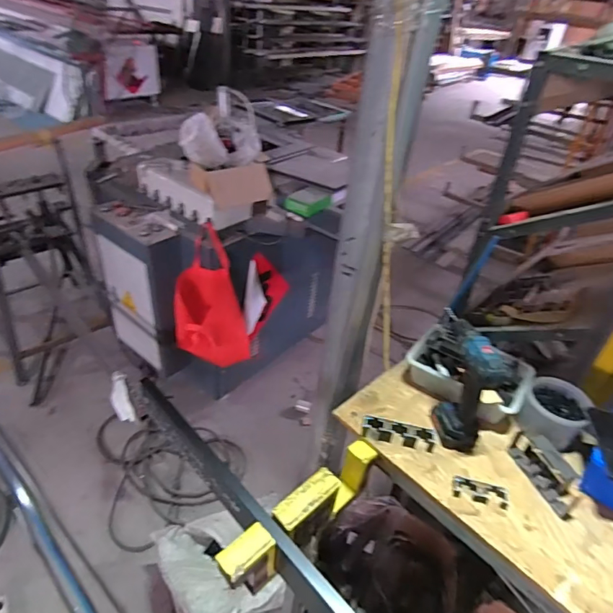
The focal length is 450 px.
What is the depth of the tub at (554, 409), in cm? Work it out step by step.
Opposite edges: (527, 391), (588, 425)
Physical span ≈ 13.7 cm
Apparent span = √((588 − 527)² + (425 − 391)²) = 70 px
Depth = focal length × physical span ÷ apparent span = 450 × 13.7 ÷ 70 = 88.1 cm
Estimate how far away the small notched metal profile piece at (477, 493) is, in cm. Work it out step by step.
Opposite edges: (451, 484), (508, 499)
Physical span ≈ 10.1 cm
Apparent span = √((508 − 451)² + (499 − 484)²) = 59 px
Depth = focal length × physical span ÷ apparent span = 450 × 10.1 ÷ 59 = 77.0 cm
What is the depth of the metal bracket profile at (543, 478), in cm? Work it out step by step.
Opposite edges: (516, 432), (576, 506)
Physical span ≈ 17.1 cm
Apparent span = √((576 − 516)² + (506 − 432)²) = 95 px
Depth = focal length × physical span ÷ apparent span = 450 × 17.1 ÷ 95 = 81.0 cm
